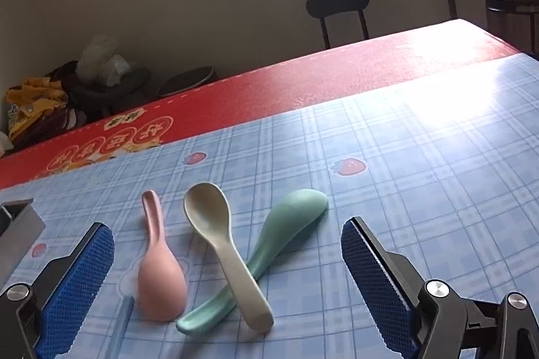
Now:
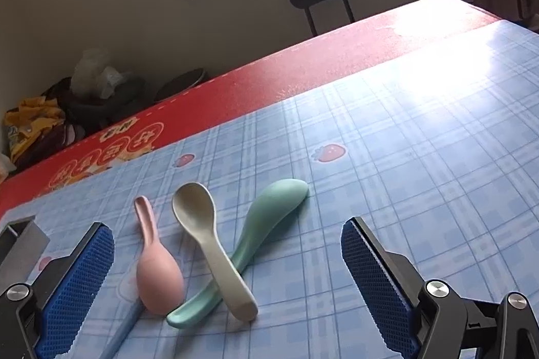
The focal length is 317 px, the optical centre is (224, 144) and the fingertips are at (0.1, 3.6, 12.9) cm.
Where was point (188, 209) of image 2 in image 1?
[200, 210]
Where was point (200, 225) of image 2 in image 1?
[213, 228]
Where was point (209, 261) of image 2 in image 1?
[225, 267]
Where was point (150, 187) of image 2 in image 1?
[157, 183]
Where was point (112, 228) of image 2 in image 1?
[113, 225]
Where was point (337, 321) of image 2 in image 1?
[355, 337]
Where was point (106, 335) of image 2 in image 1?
[104, 334]
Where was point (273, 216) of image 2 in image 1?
[292, 226]
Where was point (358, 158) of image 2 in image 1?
[378, 175]
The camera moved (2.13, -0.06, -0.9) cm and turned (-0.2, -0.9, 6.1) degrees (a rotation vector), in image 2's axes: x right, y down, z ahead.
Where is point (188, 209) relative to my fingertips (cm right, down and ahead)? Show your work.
Match in image 1: (200, 210)
Lens distortion: small
With the camera's turn undone = (200, 210) rotated by (0.2, 0.9, -6.1) degrees = (212, 211)
Disparity in x = 212 - 188 = 24 px
Pixels from centre = 212 - 224 = -12 px
Depth = (focal length * move right - pixels from centre * move ahead) / disparity = (317 * 2.13 - (-12) * (-0.9)) / 24 = (675.21 - 10.8) / 24 = 664.41 / 24 = 27.7 cm
Right of the camera = (x - centre x) * depth / focal length = (188 - 224) * 27.7 / 317 = -3.1 cm
Down from the camera = (y - centre y) * depth / focal length = (209 - 144) * 27.7 / 317 = 5.7 cm
From the fingertips = (right, down, depth) - fingertips = (-3.1, 5.7, 27.7) - (0.1, 3.6, 12.9) = (-3.2, 2.1, 14.8) cm
Between the fingers? no
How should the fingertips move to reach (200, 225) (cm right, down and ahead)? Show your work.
Match in image 1: (213, 228)
Lens distortion: small
With the camera's turn undone = (213, 228) rotated by (0.2, 0.9, -6.1) degrees = (227, 227)
Disparity in x = 227 - 200 = 27 px
Pixels from centre = 227 - 224 = 3 px
Depth = (focal length * move right - pixels from centre * move ahead) / disparity = (317 * 2.13 - 3 * (-0.9)) / 27 = (675.21 - (-2.7)) / 27 = 677.91 / 27 = 25.1 cm
Right of the camera: about -1.9 cm
Down from the camera: about 6.6 cm
From the fingertips = (right, down, depth) - fingertips = (-1.9, 6.6, 25.1) - (0.1, 3.6, 12.9) = (-2.0, 3.0, 12.2) cm
Between the fingers? no
